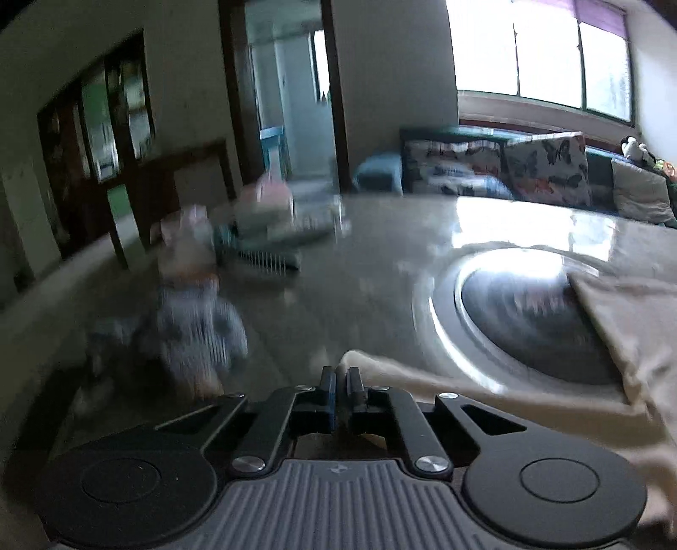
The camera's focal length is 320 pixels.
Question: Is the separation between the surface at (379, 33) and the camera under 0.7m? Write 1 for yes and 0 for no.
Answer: 0

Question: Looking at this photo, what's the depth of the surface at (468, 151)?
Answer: ~1.64m

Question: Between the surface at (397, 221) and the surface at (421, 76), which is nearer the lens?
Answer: the surface at (397, 221)

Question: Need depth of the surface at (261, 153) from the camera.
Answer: ~2.36m

